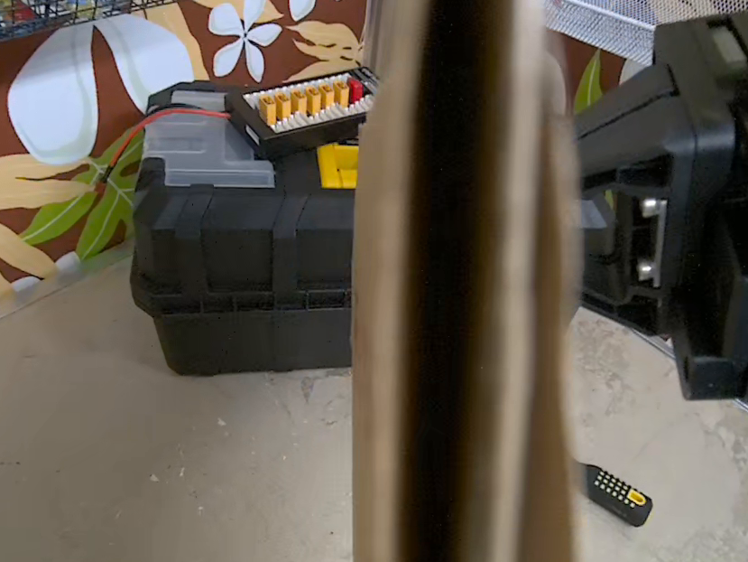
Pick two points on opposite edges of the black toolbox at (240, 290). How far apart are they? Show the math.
True size ~ 19.1 cm
Edges: (239, 372), (244, 140)
Size in the image = sqrt((244 - 239)**2 + (372 - 140)**2) = 232 px
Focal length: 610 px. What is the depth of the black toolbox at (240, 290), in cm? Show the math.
Depth = focal length * true size / size in the image = 610 * 19.1 / 232 = 50.2 cm
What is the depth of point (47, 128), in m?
0.561
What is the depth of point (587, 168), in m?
0.166
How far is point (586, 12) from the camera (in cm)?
50.0
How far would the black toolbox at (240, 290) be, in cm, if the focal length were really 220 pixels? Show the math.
Depth = focal length * true size / size in the image = 220 * 19.1 / 232 = 18.1 cm
